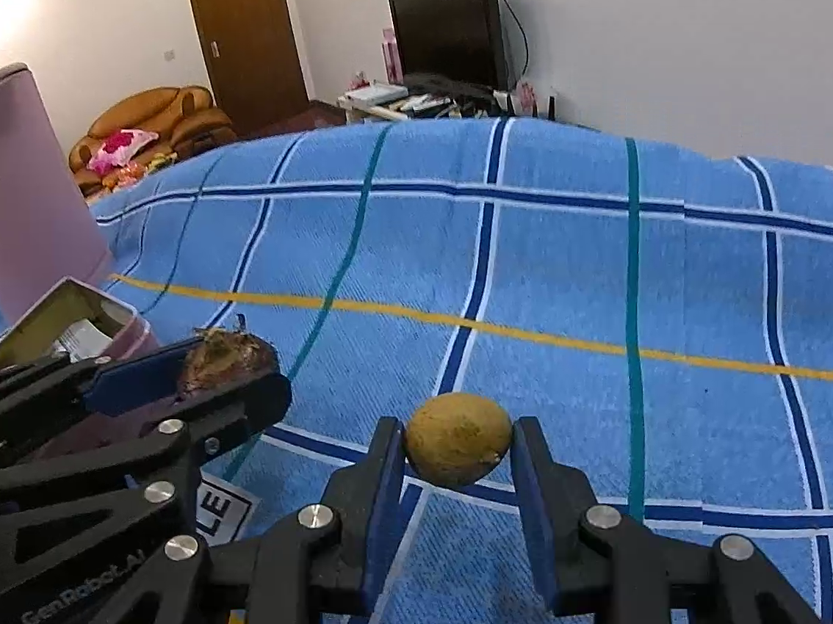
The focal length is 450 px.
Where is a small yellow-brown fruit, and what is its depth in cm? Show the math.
Location: (458, 449)
Edge pixels: (405, 434), (508, 447)
Span in pixels = √((508 − 405)² + (447 − 434)²) = 104 px
Physical span ≈ 2.7 cm
Distance = focal length × physical span / span in pixels = 450 × 2.7 / 104 = 11.7 cm
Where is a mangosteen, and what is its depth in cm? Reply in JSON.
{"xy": [229, 363], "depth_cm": 13.7}
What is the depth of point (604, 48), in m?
1.169
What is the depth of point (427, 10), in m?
1.583
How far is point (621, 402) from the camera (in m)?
0.168
